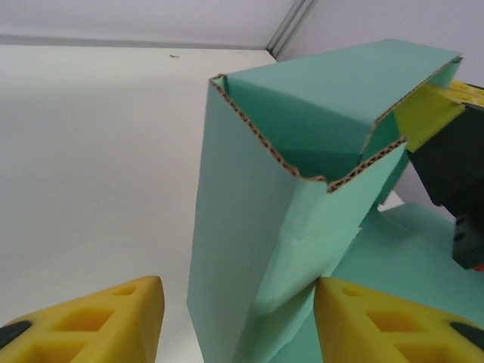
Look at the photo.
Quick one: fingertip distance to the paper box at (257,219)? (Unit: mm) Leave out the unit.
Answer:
39
